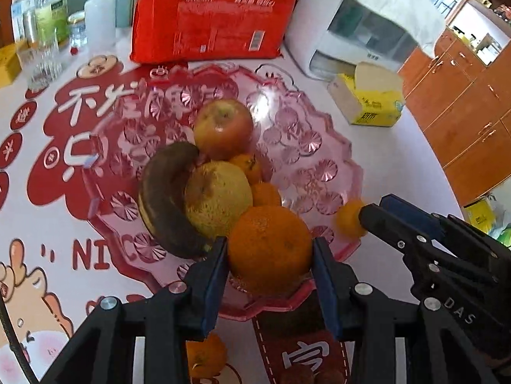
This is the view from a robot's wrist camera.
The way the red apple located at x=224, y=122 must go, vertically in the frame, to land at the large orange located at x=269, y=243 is down.
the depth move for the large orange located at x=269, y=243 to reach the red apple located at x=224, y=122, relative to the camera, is farther
